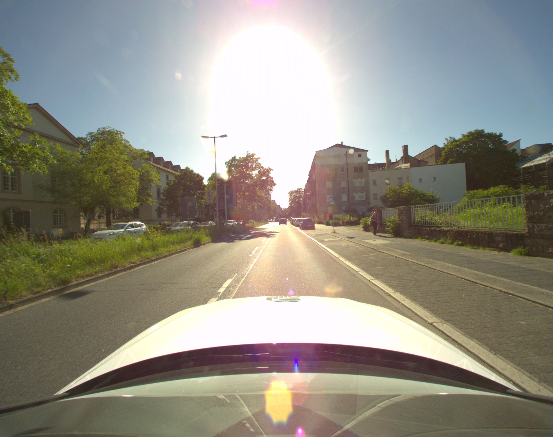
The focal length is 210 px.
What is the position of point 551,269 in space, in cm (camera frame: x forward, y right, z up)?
(476, 624, -118)

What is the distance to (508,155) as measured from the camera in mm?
47564

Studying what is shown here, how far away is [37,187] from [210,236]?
20.4 meters

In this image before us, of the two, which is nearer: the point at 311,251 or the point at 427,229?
the point at 311,251

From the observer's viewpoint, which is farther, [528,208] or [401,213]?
[401,213]

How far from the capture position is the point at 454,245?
330 inches

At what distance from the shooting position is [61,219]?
86.1ft

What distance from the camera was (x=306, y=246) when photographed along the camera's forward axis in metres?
11.4

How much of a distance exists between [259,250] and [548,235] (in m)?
9.52

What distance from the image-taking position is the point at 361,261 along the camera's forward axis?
23.1 feet

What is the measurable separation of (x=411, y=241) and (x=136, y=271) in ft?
38.1

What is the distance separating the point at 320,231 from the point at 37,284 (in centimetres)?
1917

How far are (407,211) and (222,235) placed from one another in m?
13.6

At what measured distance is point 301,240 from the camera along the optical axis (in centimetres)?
1463

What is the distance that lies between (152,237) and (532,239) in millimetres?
14548

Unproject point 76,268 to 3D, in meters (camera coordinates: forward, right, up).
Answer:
(5.35, -5.27, -1.31)

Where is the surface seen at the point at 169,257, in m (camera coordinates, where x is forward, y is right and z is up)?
(8.68, -4.66, -1.68)

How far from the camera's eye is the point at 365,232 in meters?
17.1

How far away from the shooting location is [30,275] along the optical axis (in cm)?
447

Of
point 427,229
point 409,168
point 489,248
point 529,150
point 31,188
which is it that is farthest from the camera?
point 529,150

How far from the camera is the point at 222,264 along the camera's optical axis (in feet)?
22.5

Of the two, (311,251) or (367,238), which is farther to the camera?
(367,238)

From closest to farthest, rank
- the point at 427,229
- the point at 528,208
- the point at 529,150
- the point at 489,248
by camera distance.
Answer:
the point at 528,208 → the point at 489,248 → the point at 427,229 → the point at 529,150
